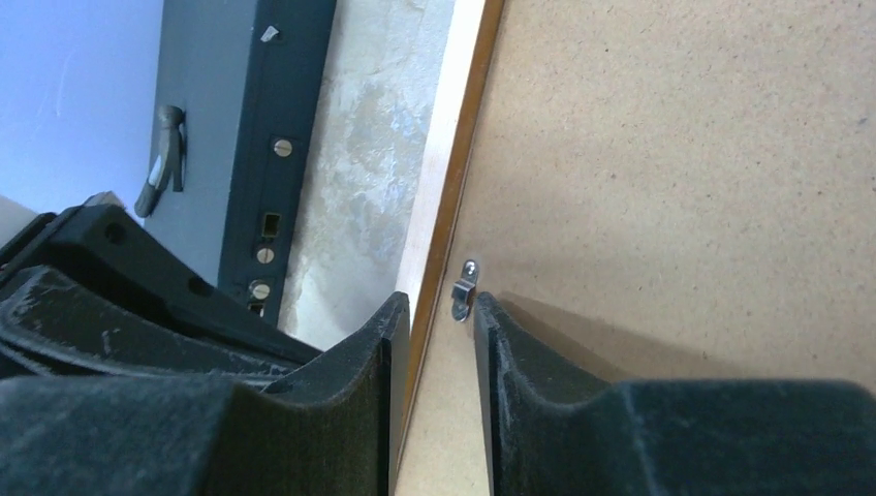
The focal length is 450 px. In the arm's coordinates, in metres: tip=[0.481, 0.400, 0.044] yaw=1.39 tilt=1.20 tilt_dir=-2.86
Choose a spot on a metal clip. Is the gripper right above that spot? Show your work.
Metal clip: pixel (464, 286)
Going straight down, the gripper lands at: (466, 301)
Error right in the picture ~ -0.001 m
Error up in the picture ~ 0.005 m
Picture right, in the arm's axes = (cos(yaw), sin(yaw)) = (cos(1.39), sin(1.39)) = (0.180, 0.984)
Picture up, in the arm's axes = (-sin(yaw), cos(yaw)) = (-0.984, 0.180)
Move = error right * picture right + error up * picture up = -0.001 * (0.180, 0.984) + 0.005 * (-0.984, 0.180) = (-0.005, 0.000) m
Target = tip + move = (0.481, 0.400) + (-0.005, 0.000) = (0.476, 0.400) m
Distance to move = sqrt((-0.005)**2 + 0.000**2) = 0.005 m
Lined up (within 0.02 m)? 0.005 < 0.02, so yes
